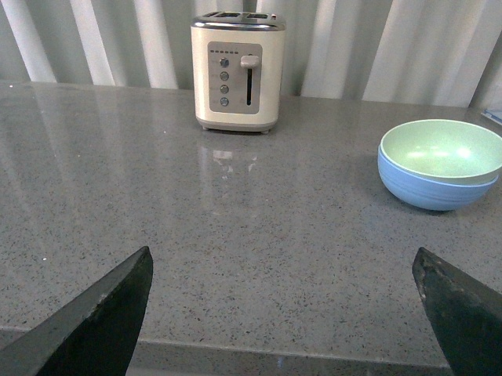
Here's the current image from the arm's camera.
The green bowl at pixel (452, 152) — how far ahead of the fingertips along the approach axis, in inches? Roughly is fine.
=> The green bowl at pixel (452, 152): 12 inches.
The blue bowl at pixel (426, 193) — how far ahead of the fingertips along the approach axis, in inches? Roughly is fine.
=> The blue bowl at pixel (426, 193): 9 inches.
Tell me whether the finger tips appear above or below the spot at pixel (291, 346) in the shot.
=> In the shot, the finger tips are above the spot at pixel (291, 346).
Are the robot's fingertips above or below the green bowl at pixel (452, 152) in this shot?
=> The robot's fingertips appear below the green bowl at pixel (452, 152) in the shot.
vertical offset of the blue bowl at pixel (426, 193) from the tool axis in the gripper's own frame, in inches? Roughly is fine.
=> Move 4 inches down.
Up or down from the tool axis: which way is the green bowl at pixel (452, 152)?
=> Go down.
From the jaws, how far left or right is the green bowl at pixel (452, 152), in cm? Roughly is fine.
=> 27 centimeters to the right, approximately.
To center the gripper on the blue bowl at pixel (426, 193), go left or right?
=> Going by the photo, right.
